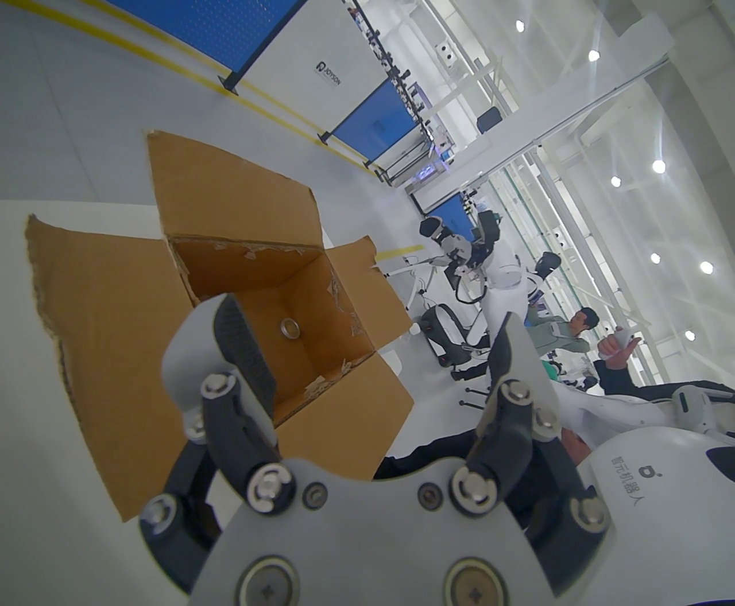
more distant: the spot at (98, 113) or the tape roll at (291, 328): the spot at (98, 113)
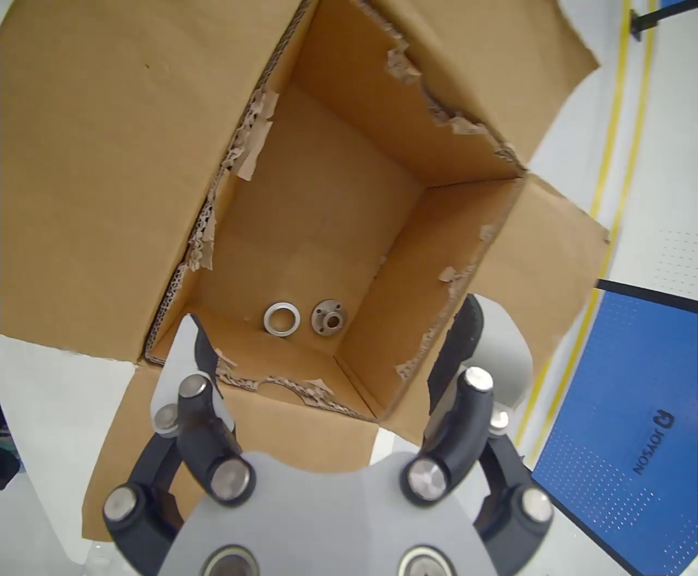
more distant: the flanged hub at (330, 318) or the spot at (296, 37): the flanged hub at (330, 318)
